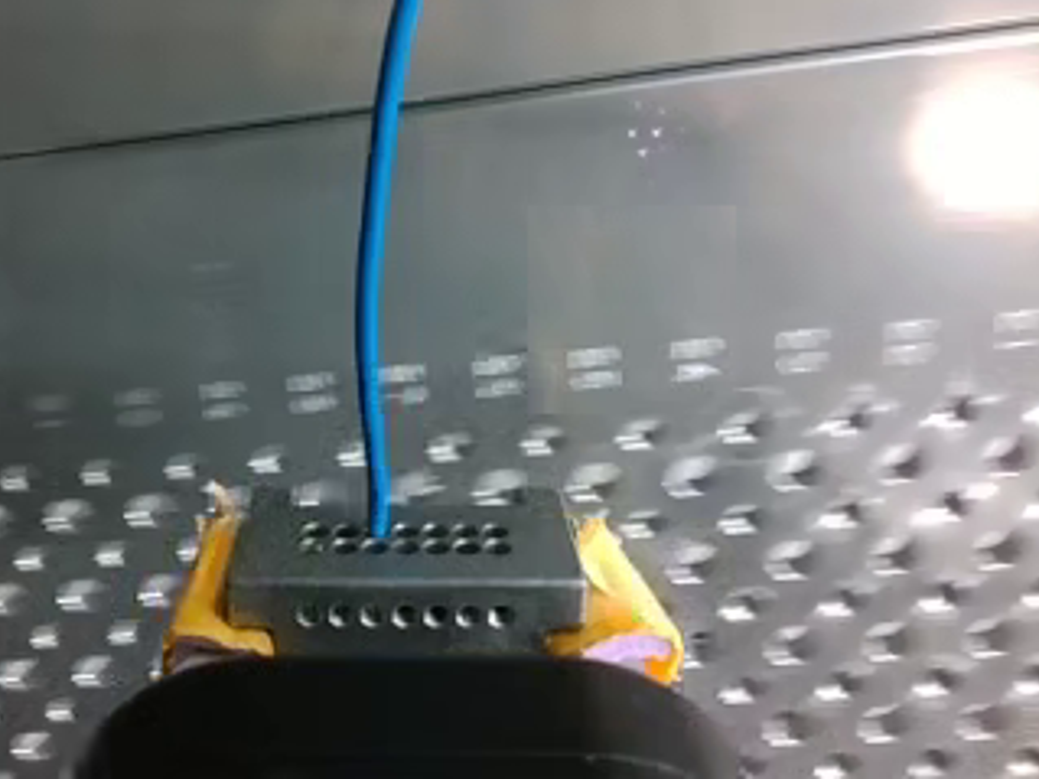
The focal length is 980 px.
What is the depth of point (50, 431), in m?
0.22
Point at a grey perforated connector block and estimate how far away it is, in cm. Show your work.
Location: (467, 585)
Opposite edges: (232, 572), (581, 572)
Size in the image = 581 - 232 = 349 px
Physical size ≈ 4.0 cm
Distance = focal length · physical size / size in the image = 980 · 4.0 / 349 = 11.2 cm
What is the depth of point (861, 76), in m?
0.18
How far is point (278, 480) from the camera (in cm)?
21.8
